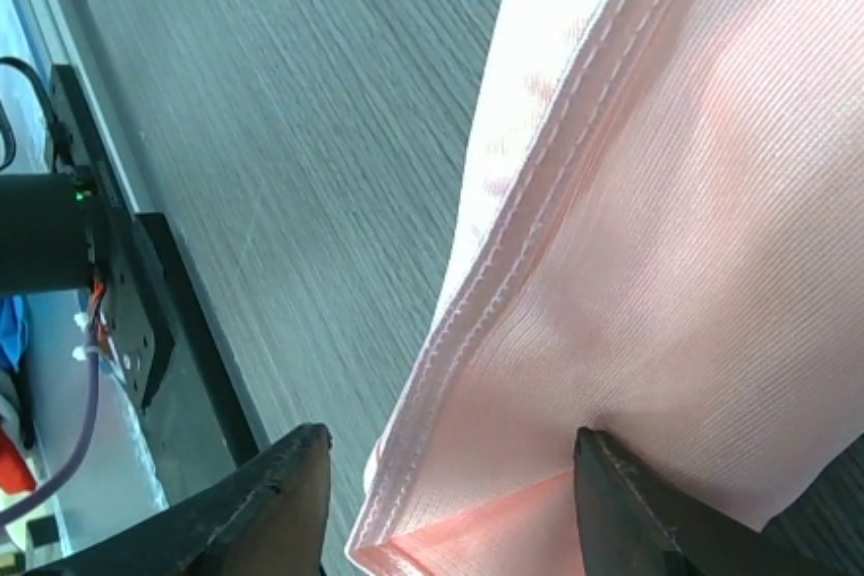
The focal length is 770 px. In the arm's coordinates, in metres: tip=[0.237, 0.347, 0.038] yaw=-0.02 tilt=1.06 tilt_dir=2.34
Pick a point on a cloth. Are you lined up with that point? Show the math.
Cloth: pixel (782, 122)
Where the gripper would land if it went straight down: (449, 445)
Offset right in the image ≈ 0.058 m
Offset up in the image ≈ 0.058 m
Image right, in the arm's axes = (cos(yaw), sin(yaw)) = (cos(-0.02), sin(-0.02)) = (1.000, -0.020)
Image up, in the arm's axes = (-sin(yaw), cos(yaw)) = (0.020, 1.000)
Move = offset right × image right + offset up × image up = 0.058 × (1.000, -0.020) + 0.058 × (0.020, 1.000) = (0.059, 0.057) m
Target = tip + move = (0.237, 0.347) + (0.059, 0.057) = (0.296, 0.404) m
Length of the move = √(0.059² + 0.057²) = 0.082 m
Lined up (within 0.02 m)? 0.082 ≥ 0.02, so no
